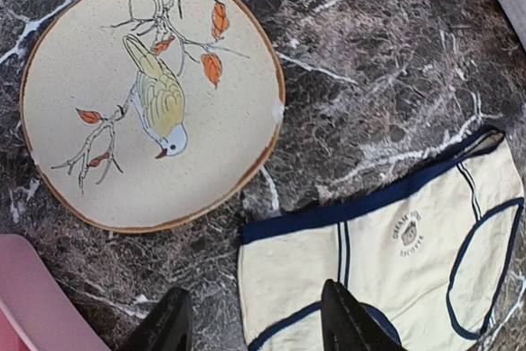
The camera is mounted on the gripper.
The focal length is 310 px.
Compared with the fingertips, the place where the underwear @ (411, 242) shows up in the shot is higher.
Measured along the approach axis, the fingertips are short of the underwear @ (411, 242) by 11.2 cm.
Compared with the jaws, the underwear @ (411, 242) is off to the right.
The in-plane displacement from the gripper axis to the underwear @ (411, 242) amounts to 13.6 cm to the right and 9.2 cm down.
